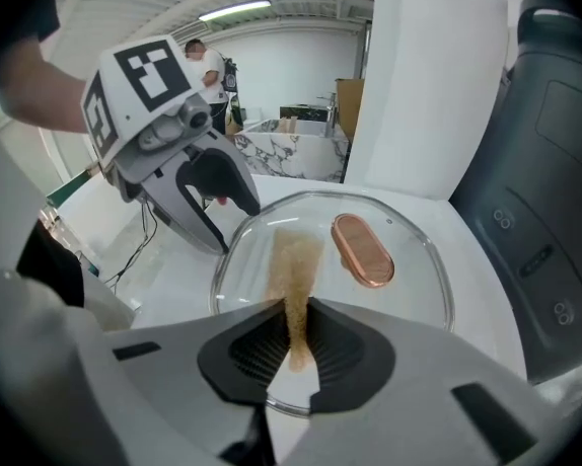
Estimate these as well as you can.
(1) the point at (311, 98) or the copper-coloured handle at (363, 249) nearer to camera
Solution: The copper-coloured handle at (363, 249)
(2) Could you estimate how far the point at (287, 100) is from the camera?
Solution: About 115.4 in
(3) Estimate how far from the lens the point at (306, 112) is.
Solution: About 43.9 in
(4) What's the length of the vector from the copper-coloured handle at (363, 249) to the point at (412, 183)?
Solution: About 11.3 in
(5) What depth does the camera see the point at (324, 192) at?
Solution: About 10.6 in
(6) What's the depth of the point at (412, 183) in this frame?
Solution: About 10.7 in
(7) Tell me the distance from the viewpoint to the point at (347, 192).
Solution: About 10.5 in
(8) Roughly how far is the point at (311, 98) from the point at (306, 112) in the actual scene?
Solution: About 106.1 in
